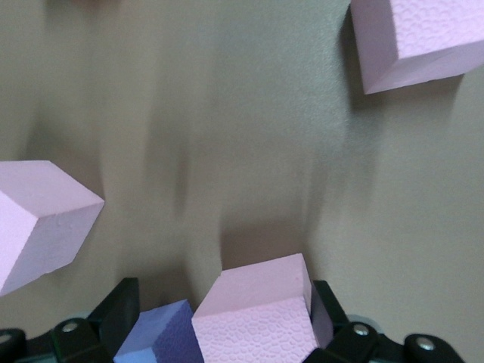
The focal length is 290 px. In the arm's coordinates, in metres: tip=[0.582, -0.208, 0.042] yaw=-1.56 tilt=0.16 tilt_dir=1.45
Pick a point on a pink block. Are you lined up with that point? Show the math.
Pink block: pixel (49, 212)
Going straight down, the gripper lands at: (225, 295)
Offset right in the picture ≈ -0.109 m
Offset up in the picture ≈ 0.046 m
Picture right, in the arm's axes = (cos(yaw), sin(yaw)) = (cos(-1.56), sin(-1.56)) = (0.011, -1.000)
Picture up, in the arm's axes = (-sin(yaw), cos(yaw)) = (1.000, 0.011)
Move = offset right × picture right + offset up × picture up = -0.109 × (0.011, -1.000) + 0.046 × (1.000, 0.011) = (0.045, 0.110) m
New position = tip + move = (0.582, -0.208) + (0.045, 0.110) = (0.627, -0.098) m
Distance to move = √(0.045² + 0.110²) = 0.119 m
Lined up (within 0.02 m)? 0.119 ≥ 0.02, so no
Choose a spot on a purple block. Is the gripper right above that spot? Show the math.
Purple block: pixel (162, 336)
Going straight down, the gripper lands at: (225, 295)
Offset right in the picture ≈ -0.042 m
Offset up in the picture ≈ -0.033 m
Picture right, in the arm's axes = (cos(yaw), sin(yaw)) = (cos(-1.56), sin(-1.56)) = (0.011, -1.000)
Picture up, in the arm's axes = (-sin(yaw), cos(yaw)) = (1.000, 0.011)
Move = offset right × picture right + offset up × picture up = -0.042 × (0.011, -1.000) + (-0.033) × (1.000, 0.011) = (-0.033, 0.042) m
New position = tip + move = (0.582, -0.208) + (-0.033, 0.042) = (0.549, -0.166) m
Distance to move = √((-0.033)² + 0.042²) = 0.053 m
Lined up (within 0.02 m)? 0.053 ≥ 0.02, so no
